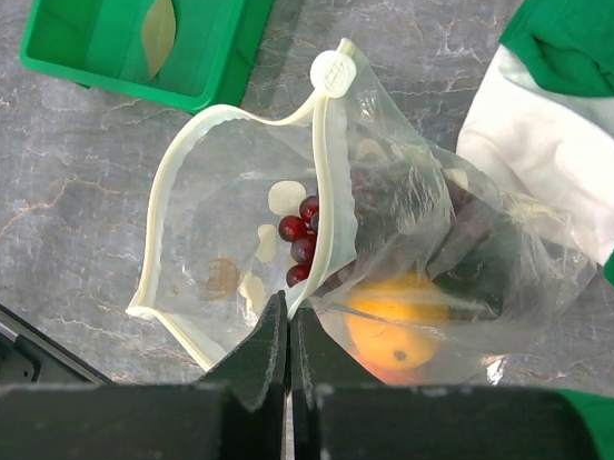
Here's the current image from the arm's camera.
Q: I want to know how far the spot at (454, 15) is from the spot at (248, 362). Answer in inches.
A: Approximately 14.2 inches.
Q: The spot at (56, 2) is how far from the camera in inches?
A: Approximately 17.6 inches.
Q: Tell me which of the spot at (468, 315) and the spot at (454, 15) sits nearer to the lens.
A: The spot at (468, 315).
Q: Depth reading at the spot at (453, 417) in inches?
A: Approximately 1.3 inches.
Q: Let me check the distance from the spot at (56, 2) to the spot at (79, 98). Answer in inches.
A: Approximately 3.8 inches.
Q: camera to the spot at (507, 328) distance pls
Answer in inches.
A: Approximately 11.8 inches.
Q: The spot at (79, 98) is less than 33 inches from camera, true?
A: Yes.
